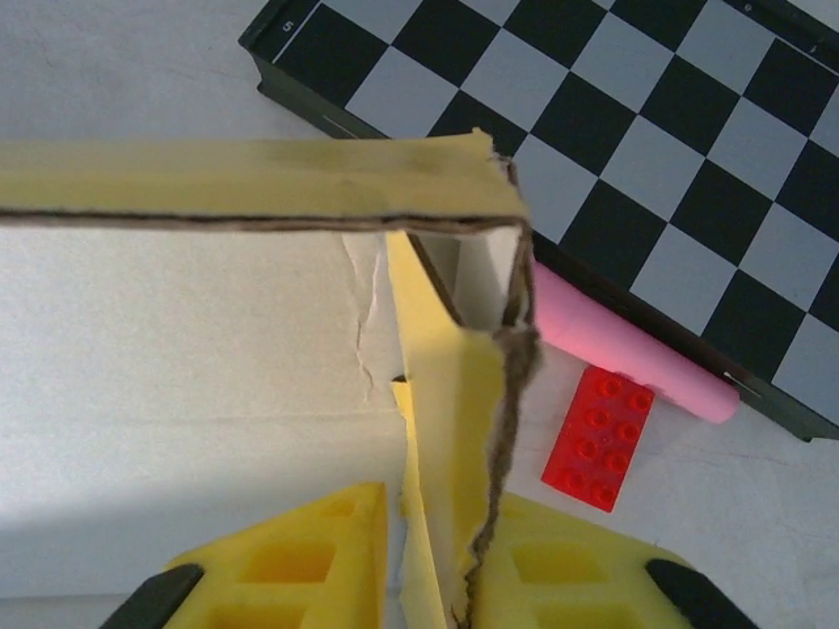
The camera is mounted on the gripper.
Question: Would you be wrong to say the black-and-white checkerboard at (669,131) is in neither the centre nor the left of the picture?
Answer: no

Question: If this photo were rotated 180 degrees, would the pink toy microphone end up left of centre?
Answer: yes

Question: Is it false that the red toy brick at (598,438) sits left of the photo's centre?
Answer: yes

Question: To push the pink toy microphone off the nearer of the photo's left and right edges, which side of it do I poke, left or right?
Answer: left

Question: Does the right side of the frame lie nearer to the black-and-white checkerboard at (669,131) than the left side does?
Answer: yes

